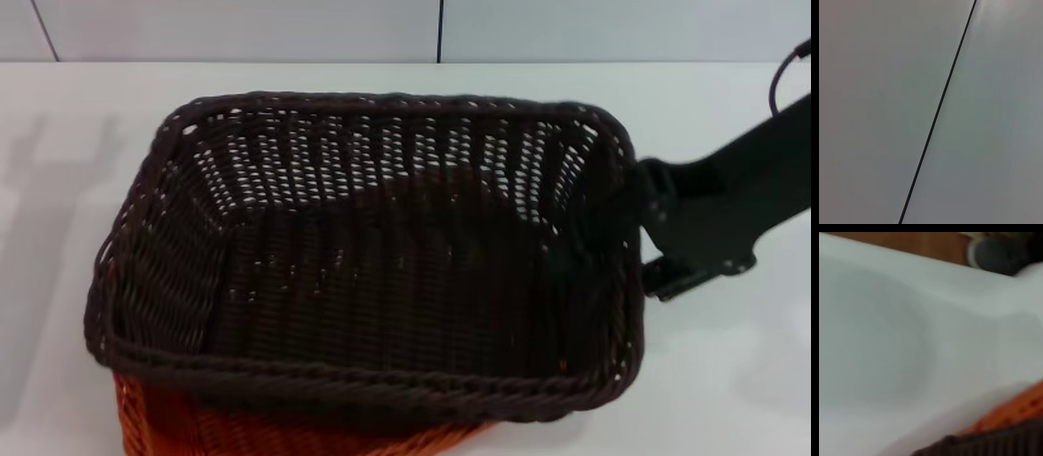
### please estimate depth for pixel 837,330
Maybe 32.6 cm.

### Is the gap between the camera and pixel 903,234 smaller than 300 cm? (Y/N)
Y

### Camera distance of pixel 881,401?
Around 34.6 cm.

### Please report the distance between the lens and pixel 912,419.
Roughly 36.3 cm from the viewpoint.

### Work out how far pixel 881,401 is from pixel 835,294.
Just about 7.6 cm.

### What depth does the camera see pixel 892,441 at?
Maybe 35.1 cm.

